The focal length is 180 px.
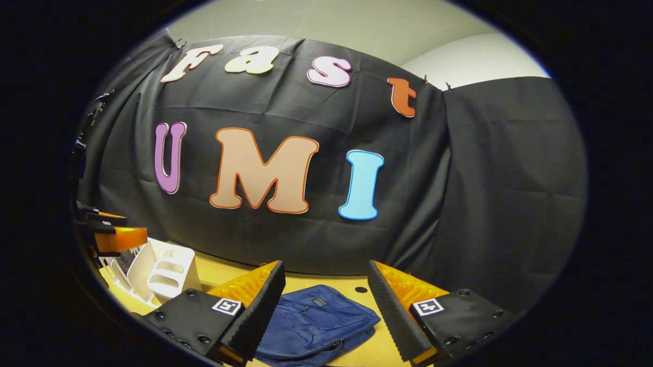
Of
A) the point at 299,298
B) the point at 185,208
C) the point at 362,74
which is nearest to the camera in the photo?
the point at 299,298

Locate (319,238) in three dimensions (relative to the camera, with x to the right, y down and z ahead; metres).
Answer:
(-0.026, 0.232, 0.620)

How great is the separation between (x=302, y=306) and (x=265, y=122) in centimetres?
67.5

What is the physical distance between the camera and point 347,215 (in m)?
0.633

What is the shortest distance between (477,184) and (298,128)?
86.3 cm

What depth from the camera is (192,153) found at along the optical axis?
467 mm

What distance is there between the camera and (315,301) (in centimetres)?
41.6

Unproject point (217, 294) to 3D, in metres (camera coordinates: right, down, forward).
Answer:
(-0.067, 0.075, 0.068)

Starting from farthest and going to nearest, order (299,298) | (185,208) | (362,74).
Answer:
(362,74) > (185,208) > (299,298)

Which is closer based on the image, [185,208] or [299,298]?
[299,298]

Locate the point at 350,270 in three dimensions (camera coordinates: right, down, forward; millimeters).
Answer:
(103, 436, 678)

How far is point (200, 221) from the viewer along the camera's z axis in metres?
0.511

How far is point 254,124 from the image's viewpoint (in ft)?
1.703

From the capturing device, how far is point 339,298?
16.05 inches

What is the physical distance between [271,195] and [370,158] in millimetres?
393

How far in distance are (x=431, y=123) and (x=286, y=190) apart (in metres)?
0.829

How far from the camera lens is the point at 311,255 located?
624 mm

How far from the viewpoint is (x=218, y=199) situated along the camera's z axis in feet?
1.669

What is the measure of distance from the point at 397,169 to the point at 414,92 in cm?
51.4

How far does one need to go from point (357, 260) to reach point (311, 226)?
0.278 m

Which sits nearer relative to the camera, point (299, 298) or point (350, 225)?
point (299, 298)

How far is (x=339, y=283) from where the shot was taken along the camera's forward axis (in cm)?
61.9

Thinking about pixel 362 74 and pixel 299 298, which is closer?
pixel 299 298
